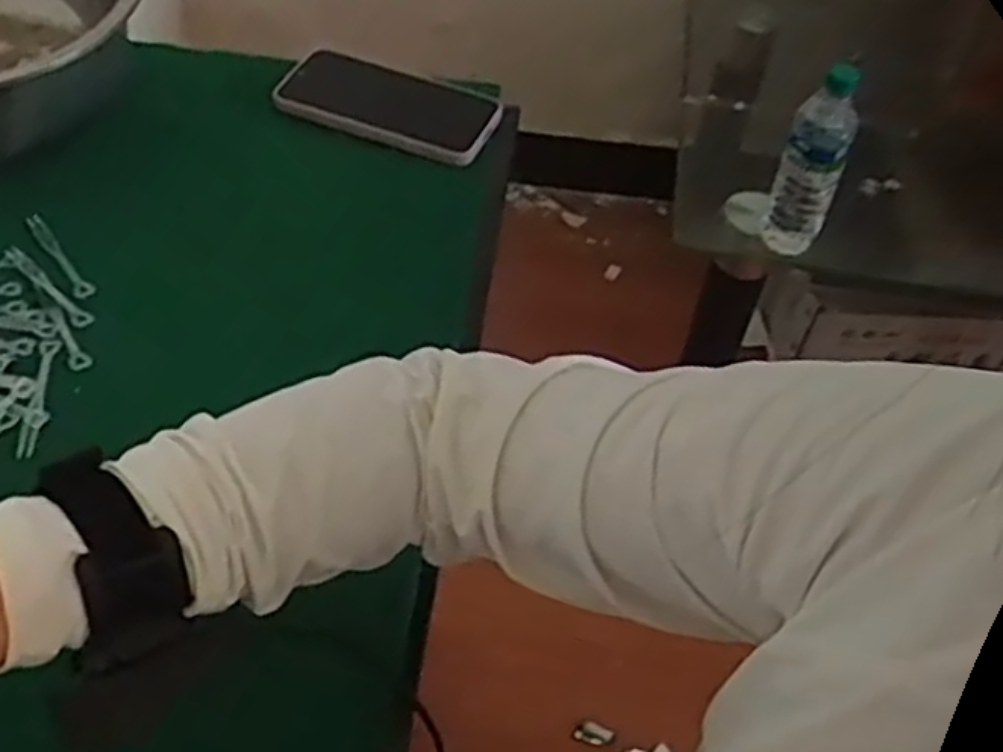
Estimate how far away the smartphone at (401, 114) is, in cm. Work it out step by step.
Edges: (285, 76), (491, 136)
Real size across the line of sight ≈ 15.8 cm
Size in pixels = √((491 - 285)² + (136 - 76)²) = 215 px
Focal length ≈ 1030 px
Distance = focal length × real size / size in pixels = 1030 × 15.8 / 215 = 75.7 cm
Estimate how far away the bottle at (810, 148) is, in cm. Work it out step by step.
Edges: (846, 62), (780, 255)
Real size across the line of sight ≈ 22.0 cm
Size in pixels = √((846 - 780)² + (255 - 62)²) = 204 px
Distance = focal length × real size / size in pixels = 1030 × 22.0 / 204 = 111.1 cm
